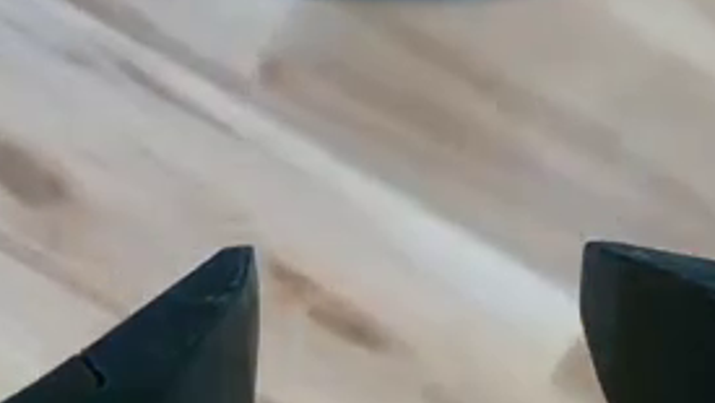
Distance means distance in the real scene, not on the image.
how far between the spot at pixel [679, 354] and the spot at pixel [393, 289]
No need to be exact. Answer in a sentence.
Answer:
I'd say 224 mm.
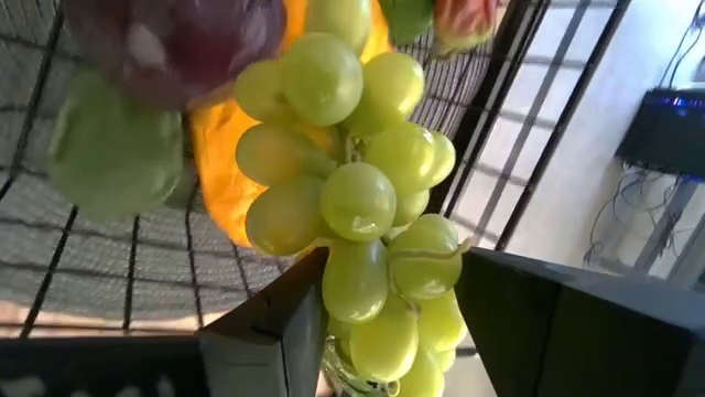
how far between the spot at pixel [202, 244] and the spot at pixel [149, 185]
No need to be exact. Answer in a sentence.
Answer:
I'd say 77 mm.
